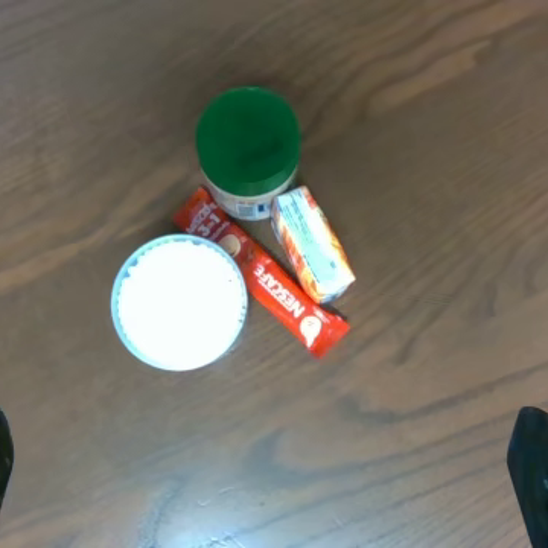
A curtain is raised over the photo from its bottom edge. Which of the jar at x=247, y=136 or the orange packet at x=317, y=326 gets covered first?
The orange packet.

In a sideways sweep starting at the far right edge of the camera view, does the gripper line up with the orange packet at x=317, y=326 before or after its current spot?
Before.

